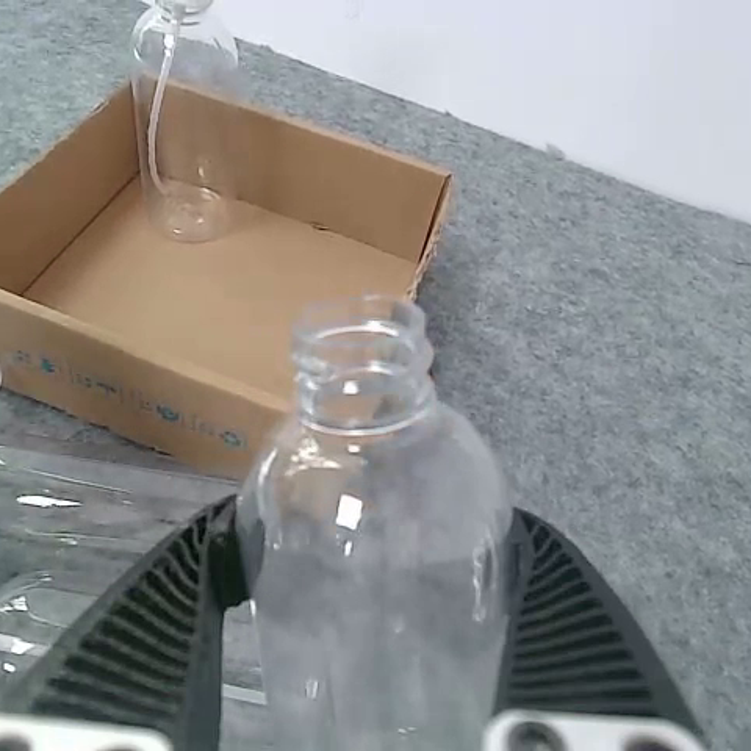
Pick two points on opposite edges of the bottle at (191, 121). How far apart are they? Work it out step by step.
Real size ≈ 4.5 cm
Edges: (136, 121), (232, 121)
Size in the image = 232 - 136 = 96 px
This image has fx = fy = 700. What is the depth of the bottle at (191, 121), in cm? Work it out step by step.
Distance from the camera = focal length · real size / size in the image = 700 · 4.5 / 96 = 32.8 cm
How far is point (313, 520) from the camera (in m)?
0.122
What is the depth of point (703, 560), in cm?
29.8
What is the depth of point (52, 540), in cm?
23.9
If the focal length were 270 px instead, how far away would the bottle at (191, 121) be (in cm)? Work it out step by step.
Distance from the camera = focal length · real size / size in the image = 270 · 4.5 / 96 = 12.7 cm
